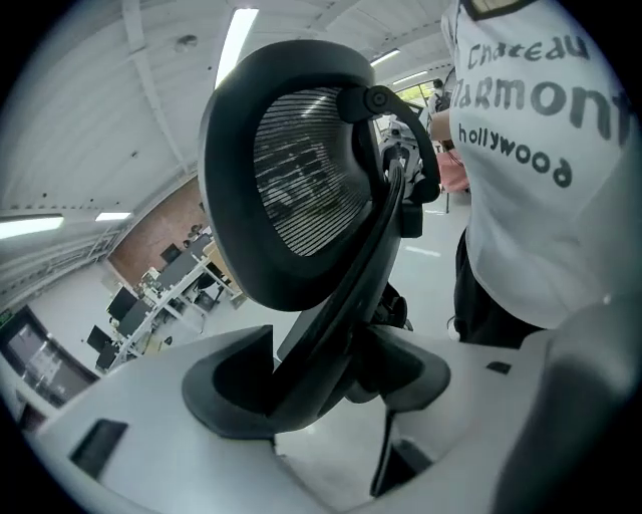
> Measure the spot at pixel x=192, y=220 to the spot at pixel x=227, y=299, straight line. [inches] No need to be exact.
roughly 121 in
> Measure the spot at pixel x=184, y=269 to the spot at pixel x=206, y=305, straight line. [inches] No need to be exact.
roughly 38 in
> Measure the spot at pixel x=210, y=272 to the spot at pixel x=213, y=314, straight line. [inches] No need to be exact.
roughly 35 in
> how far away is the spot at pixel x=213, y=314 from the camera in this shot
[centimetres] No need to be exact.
Approximately 208 cm.
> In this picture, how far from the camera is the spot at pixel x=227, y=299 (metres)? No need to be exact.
The depth is 2.20 m.
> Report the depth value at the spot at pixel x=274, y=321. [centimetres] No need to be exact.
I'd estimate 155 cm.
